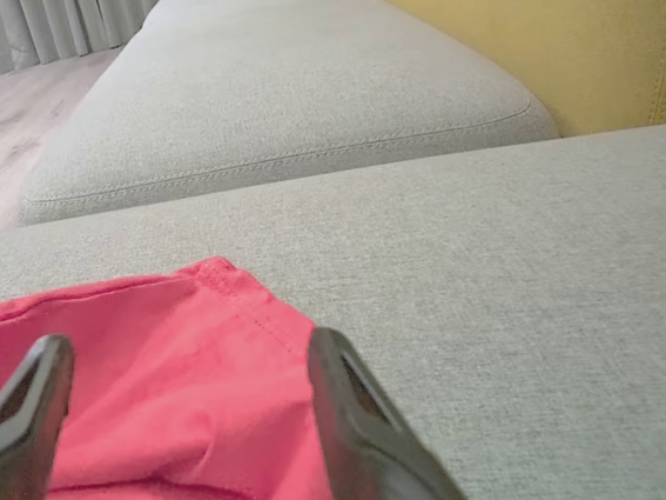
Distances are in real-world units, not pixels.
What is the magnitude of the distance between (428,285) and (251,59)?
1.921 ft

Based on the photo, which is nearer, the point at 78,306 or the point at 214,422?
the point at 214,422

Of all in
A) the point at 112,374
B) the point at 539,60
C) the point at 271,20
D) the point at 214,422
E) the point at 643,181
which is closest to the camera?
the point at 214,422

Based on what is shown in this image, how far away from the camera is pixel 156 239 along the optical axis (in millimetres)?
324

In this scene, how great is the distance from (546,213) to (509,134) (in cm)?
28.7

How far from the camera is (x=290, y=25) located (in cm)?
93.9

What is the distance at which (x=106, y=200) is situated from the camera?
535 millimetres

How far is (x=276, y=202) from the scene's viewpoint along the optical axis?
361 millimetres

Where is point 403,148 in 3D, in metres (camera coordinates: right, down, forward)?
(0.059, -0.089, 0.562)

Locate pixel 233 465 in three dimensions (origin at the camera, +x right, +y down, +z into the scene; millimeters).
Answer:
(-27, 61, 160)

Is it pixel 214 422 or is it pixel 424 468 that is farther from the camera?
pixel 214 422

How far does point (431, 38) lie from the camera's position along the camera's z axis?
2.564 feet

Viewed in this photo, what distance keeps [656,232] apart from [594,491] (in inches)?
5.81

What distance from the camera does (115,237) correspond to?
0.334 m

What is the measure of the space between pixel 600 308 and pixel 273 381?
12.5cm

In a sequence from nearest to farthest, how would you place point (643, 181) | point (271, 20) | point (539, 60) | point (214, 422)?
1. point (214, 422)
2. point (643, 181)
3. point (539, 60)
4. point (271, 20)

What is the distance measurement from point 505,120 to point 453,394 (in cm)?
42.8

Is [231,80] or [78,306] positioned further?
[231,80]

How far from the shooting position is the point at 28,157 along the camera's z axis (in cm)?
176.8

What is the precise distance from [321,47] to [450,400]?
2.145ft

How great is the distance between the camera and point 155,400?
0.192m

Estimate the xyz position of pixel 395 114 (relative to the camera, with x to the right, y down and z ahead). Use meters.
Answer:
(0.053, -0.123, 0.579)

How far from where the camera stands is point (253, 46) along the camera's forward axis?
83.3 cm
